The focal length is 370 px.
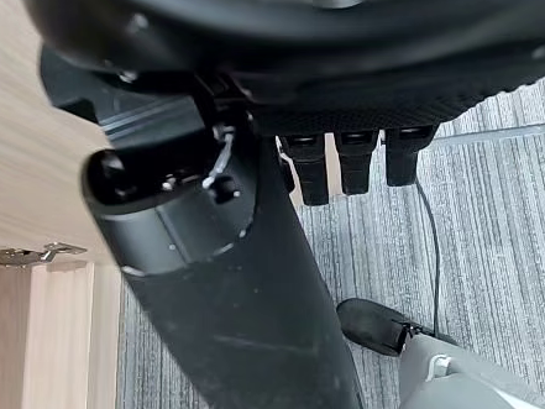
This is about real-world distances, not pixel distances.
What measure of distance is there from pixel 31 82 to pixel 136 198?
0.526 ft

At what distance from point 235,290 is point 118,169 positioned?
0.108ft

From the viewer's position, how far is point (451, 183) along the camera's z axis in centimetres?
58.7

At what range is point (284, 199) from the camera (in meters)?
0.085

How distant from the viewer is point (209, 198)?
70mm

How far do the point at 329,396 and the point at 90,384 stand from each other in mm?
517

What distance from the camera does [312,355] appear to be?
0.094 meters

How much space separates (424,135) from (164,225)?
7.0cm

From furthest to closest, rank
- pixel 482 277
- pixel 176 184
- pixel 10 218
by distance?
1. pixel 482 277
2. pixel 10 218
3. pixel 176 184

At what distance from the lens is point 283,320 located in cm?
8.7

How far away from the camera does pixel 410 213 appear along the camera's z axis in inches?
23.18

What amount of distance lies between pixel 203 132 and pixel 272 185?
20mm

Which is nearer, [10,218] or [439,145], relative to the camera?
[10,218]

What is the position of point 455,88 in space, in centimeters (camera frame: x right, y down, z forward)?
(3.0, -1.9, 5.9)

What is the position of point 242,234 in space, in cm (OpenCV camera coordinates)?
(-0.6, 0.6, 7.6)

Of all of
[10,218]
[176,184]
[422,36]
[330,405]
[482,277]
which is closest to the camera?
[422,36]

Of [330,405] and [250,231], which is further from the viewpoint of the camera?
[330,405]

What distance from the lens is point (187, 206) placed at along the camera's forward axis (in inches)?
2.72

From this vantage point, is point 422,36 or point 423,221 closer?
point 422,36

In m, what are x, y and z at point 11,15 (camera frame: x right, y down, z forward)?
(-0.101, -0.073, 0.161)

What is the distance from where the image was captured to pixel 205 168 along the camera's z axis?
0.229 feet

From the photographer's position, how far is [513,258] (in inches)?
21.04

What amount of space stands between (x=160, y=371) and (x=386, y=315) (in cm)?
35.3
